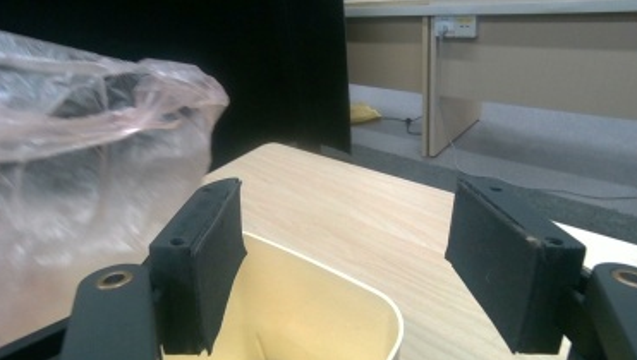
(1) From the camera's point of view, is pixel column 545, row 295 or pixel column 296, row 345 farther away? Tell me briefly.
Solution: Probably pixel column 296, row 345.
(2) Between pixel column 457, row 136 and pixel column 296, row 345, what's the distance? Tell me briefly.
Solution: approx 1.97 metres
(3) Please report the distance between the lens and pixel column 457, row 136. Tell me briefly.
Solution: Around 2.06 metres.
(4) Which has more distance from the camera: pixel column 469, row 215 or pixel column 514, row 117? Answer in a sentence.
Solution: The farther one is pixel column 514, row 117.
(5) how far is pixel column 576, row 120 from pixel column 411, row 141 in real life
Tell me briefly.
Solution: 0.92 metres or so.
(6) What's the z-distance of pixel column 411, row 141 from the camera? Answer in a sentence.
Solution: It's roughly 2.11 metres from the lens.
